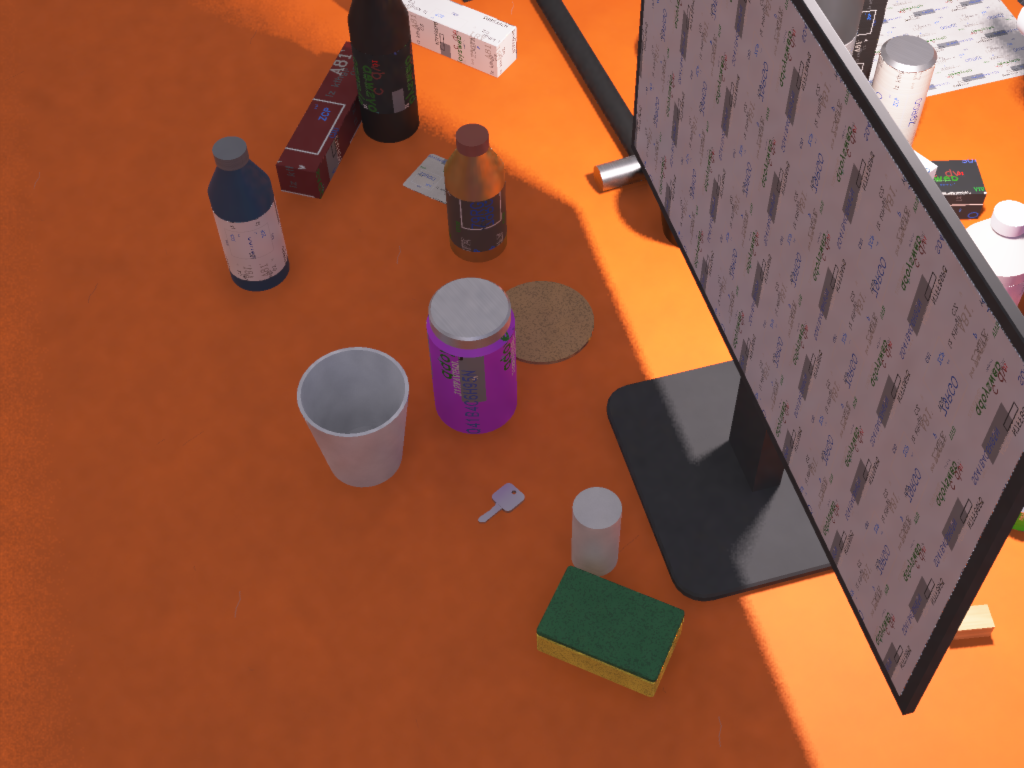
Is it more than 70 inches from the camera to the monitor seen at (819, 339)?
nope
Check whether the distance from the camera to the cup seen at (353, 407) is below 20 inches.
nope
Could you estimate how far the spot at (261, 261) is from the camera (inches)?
49.5 inches
